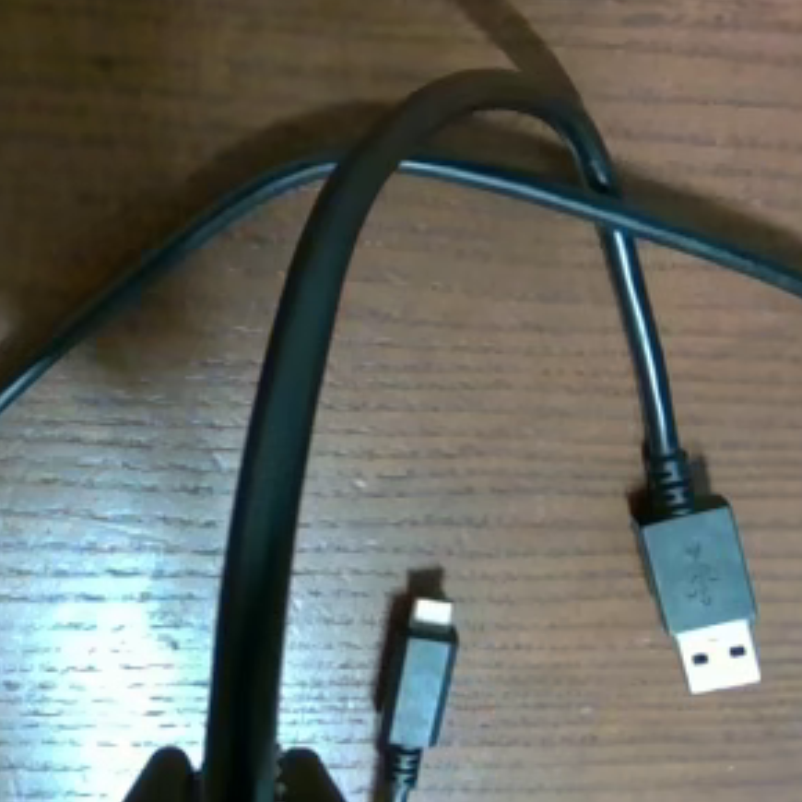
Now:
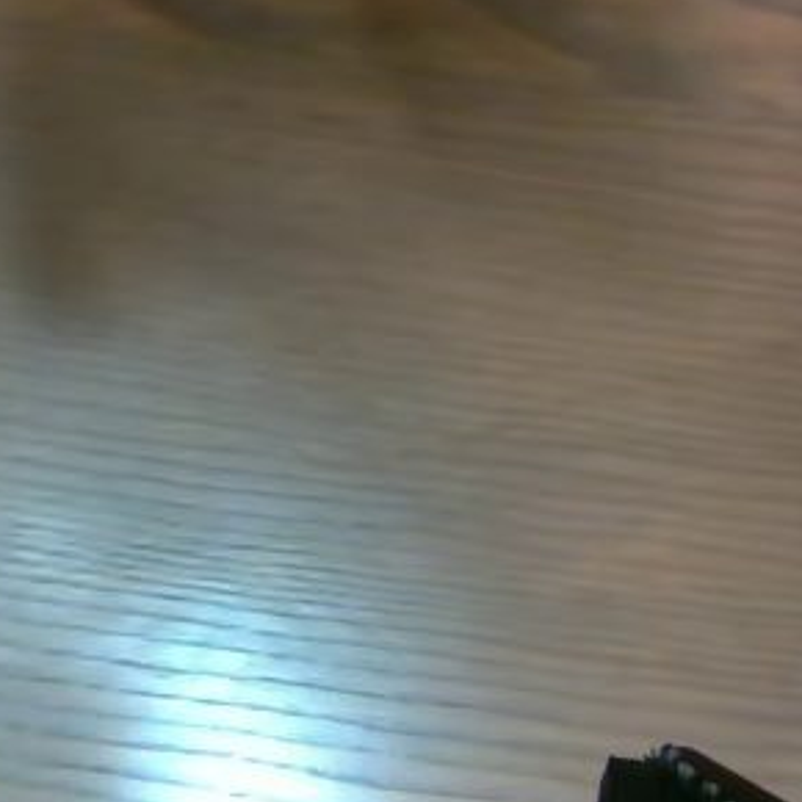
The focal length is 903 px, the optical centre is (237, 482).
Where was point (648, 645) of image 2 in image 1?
[613, 718]
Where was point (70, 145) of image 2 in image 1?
out of view
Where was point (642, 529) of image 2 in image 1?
[601, 582]
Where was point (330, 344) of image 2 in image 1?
[161, 388]
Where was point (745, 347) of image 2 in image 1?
[725, 338]
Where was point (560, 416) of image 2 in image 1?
[487, 453]
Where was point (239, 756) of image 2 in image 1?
out of view
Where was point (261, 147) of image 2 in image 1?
[21, 110]
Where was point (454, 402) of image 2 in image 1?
[344, 449]
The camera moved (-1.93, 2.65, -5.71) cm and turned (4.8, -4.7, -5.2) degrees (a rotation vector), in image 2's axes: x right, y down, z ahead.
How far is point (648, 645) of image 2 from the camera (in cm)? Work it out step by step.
Same point in image 1: (613, 718)
Lens distortion: small
With the camera's turn undone = (613, 718) rotated by (-4.8, 4.7, 5.2) degrees = (687, 851)
Shift in y = 851 - 645 = 206 px
Pixels from centre = 851 - 482 = 369 px
Depth = (focal length × move down - pixels from centre × move ahead) / shift = (903 × 2.65 - 369 × (-5.71)) / 206 = (2392.95 - (-2106.99)) / 206 = 4499.94 / 206 = 21.8 cm
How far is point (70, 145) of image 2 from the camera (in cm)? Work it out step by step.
Same point in image 1: out of view, so can't triangulate
Depth ≈ 17.9 cm
